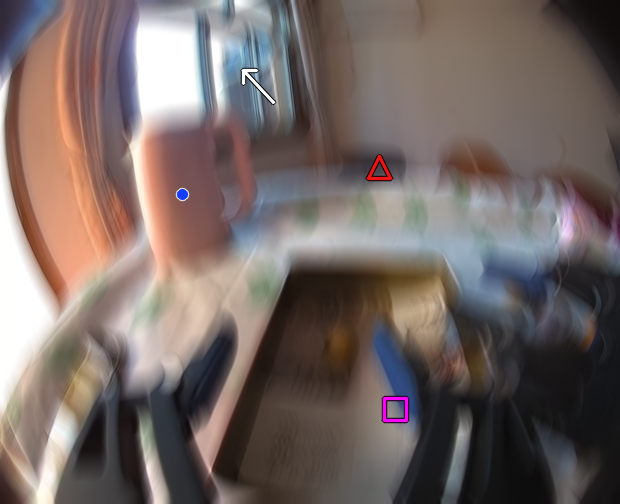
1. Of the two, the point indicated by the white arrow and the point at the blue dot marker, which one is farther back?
point indicated by the white arrow
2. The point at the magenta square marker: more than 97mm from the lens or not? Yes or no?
Yes.
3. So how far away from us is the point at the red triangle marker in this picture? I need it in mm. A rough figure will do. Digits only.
1827
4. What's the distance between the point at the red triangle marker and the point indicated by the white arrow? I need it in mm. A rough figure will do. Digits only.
1372
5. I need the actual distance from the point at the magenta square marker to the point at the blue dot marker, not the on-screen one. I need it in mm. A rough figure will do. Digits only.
333
